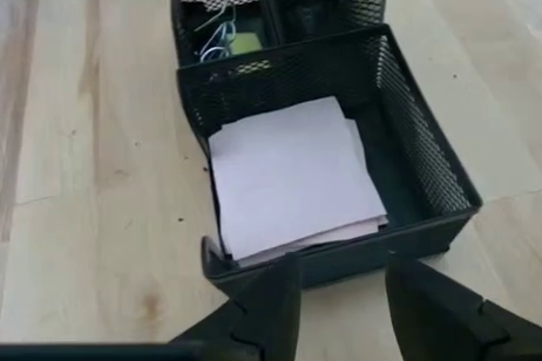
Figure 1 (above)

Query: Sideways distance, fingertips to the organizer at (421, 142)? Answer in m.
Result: right 0.043 m
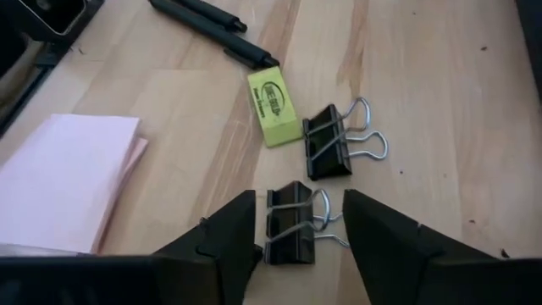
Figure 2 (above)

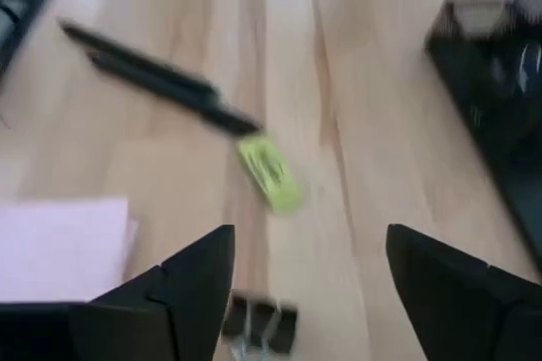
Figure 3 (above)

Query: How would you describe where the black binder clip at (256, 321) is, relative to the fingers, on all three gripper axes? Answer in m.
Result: left 0.021 m, down 0.055 m, forward 0.019 m
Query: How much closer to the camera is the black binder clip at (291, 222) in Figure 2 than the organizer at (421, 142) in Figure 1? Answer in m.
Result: 0.056 m
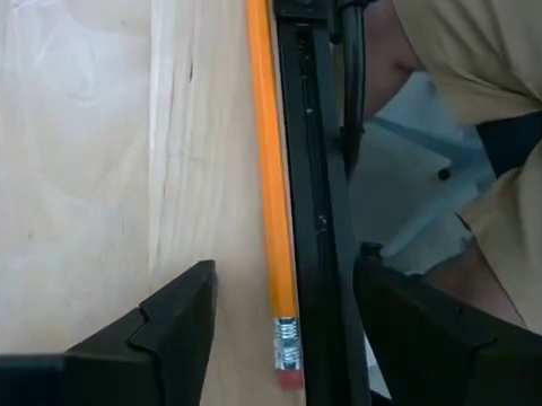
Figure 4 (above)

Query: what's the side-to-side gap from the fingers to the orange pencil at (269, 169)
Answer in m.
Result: left 0.004 m
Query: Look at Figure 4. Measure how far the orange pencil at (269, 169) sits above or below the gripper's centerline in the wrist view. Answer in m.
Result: up 0.028 m
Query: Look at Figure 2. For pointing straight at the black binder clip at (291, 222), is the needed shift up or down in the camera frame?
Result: down
